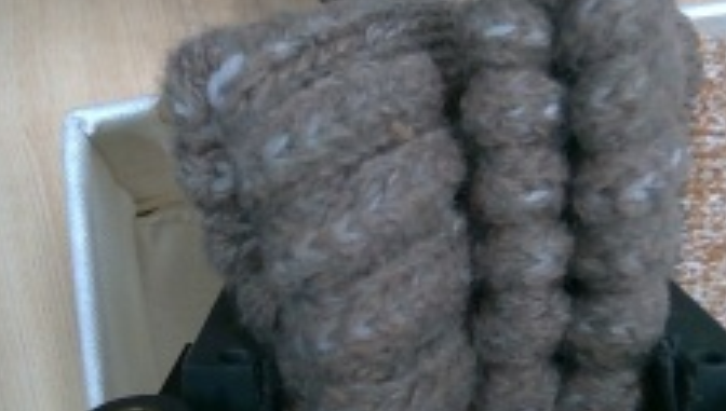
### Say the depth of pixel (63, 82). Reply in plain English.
That's 0.250 meters.

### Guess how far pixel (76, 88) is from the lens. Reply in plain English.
0.251 meters or so.

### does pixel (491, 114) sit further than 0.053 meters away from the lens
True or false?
true

